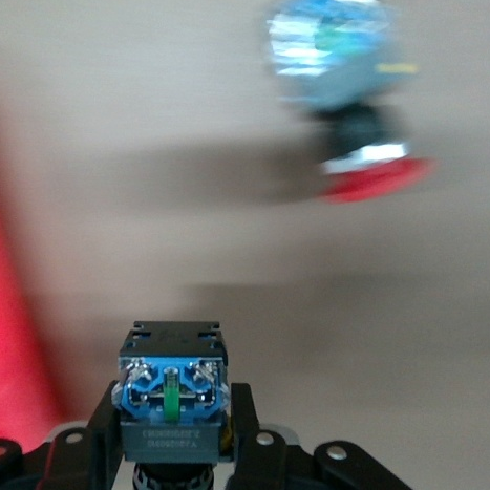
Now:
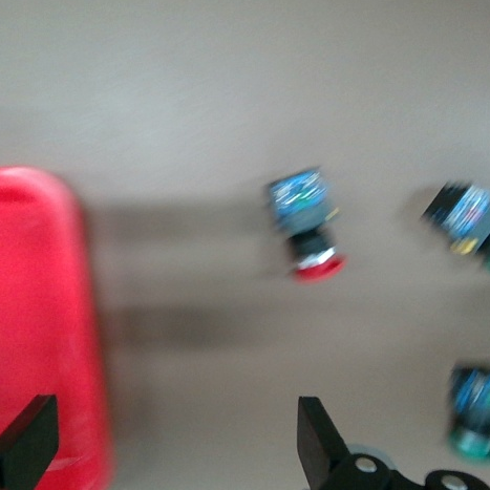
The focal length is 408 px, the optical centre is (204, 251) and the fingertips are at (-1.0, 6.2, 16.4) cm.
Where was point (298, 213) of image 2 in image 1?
[327, 73]
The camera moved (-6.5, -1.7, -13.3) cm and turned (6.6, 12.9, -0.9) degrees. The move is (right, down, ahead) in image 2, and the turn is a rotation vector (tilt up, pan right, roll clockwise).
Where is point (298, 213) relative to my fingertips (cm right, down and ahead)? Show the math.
Match in image 1: (327, 73)
Lens distortion: small
Without the rotation = (327, 73) rotated by (-6.6, -12.9, 0.9) degrees = (231, 134)
Parallax in y = 134 - 213 = -79 px
Pixels from centre = 134 - 251 = -117 px
Depth = (focal length * move down - pixels from centre * move ahead) / parallax = (408 * (-1.7) - (-117) * (-13.3)) / (-79) = (-693.6 - 1556.1) / (-79) = -2249.7 / (-79) = 28.5 cm
Right of the camera = (x - centre x) * depth / focal length = (298 - 204) * 28.5 / 408 = 6.6 cm
Down from the camera = (y - centre y) * depth / focal length = (213 - 251) * 28.5 / 408 = -2.7 cm
Offset = (right, down, depth) - fingertips = (6.6, -2.7, 28.5) - (-1.0, 6.2, 16.4) = (7.6, -8.9, 12.1) cm
Between the fingers? no
